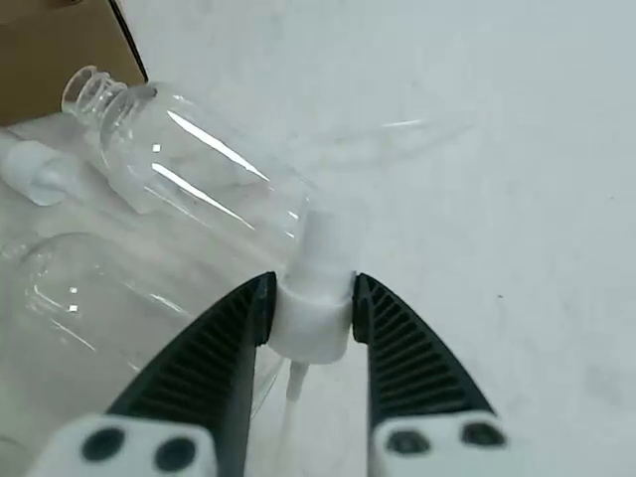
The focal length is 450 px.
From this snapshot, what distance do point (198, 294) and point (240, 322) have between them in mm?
85

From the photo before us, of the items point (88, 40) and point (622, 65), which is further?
point (622, 65)

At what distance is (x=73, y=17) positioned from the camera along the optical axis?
172 millimetres

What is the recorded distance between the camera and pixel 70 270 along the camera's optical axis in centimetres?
19.2

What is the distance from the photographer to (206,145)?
0.709 ft

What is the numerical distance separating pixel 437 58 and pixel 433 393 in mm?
216

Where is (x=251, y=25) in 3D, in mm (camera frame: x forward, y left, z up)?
(251, 42, 119)

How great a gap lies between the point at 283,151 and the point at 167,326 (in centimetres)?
9.8

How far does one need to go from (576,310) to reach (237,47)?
0.711ft

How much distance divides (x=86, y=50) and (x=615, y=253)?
258 mm

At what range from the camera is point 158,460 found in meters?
0.070

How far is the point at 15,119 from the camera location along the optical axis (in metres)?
0.209

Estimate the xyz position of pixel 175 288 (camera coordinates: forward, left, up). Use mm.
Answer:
(192, 65, -21)

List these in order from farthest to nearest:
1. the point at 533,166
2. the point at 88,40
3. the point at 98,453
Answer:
the point at 533,166 → the point at 88,40 → the point at 98,453

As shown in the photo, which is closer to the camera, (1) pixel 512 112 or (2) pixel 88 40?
(2) pixel 88 40

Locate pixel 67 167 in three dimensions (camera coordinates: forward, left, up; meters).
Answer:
(0.200, 0.116, 0.032)

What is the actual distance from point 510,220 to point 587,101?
0.095 m

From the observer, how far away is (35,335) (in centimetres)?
18.1

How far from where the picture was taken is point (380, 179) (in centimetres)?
22.2

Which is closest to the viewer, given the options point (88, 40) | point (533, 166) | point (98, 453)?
point (98, 453)

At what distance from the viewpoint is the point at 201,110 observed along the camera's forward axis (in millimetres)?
227

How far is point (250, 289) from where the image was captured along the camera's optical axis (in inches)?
5.04
